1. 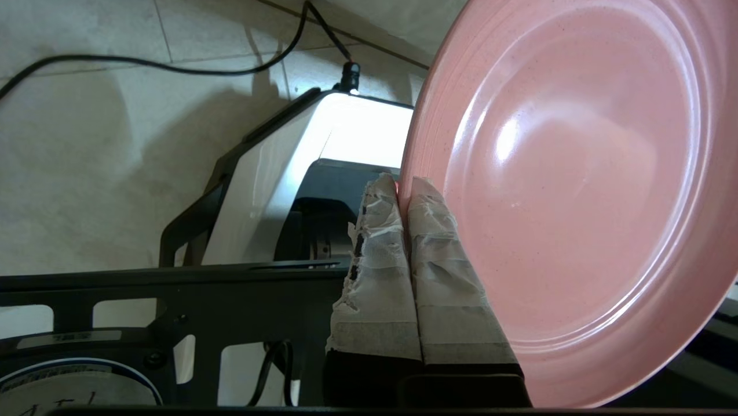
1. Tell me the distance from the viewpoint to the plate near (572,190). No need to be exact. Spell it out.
eighteen centimetres
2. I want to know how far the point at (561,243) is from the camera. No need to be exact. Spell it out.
eighteen centimetres
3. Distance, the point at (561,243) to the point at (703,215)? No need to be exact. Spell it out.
seven centimetres
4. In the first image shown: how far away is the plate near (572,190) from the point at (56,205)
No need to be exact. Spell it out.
seventy centimetres
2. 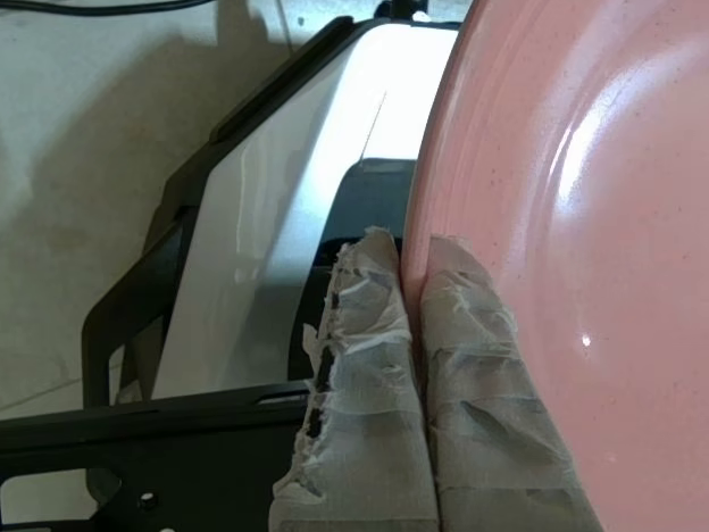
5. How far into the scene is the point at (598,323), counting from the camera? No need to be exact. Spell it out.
seventeen centimetres
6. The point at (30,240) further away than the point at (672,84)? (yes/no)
yes
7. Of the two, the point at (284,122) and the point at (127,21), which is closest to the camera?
the point at (284,122)
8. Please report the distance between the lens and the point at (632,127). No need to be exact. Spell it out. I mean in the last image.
sixteen centimetres
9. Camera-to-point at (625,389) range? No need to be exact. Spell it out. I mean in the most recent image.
eighteen centimetres
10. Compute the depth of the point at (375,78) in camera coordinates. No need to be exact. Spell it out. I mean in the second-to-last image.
seventy-seven centimetres
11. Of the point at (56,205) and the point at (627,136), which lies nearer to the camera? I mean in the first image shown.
the point at (627,136)
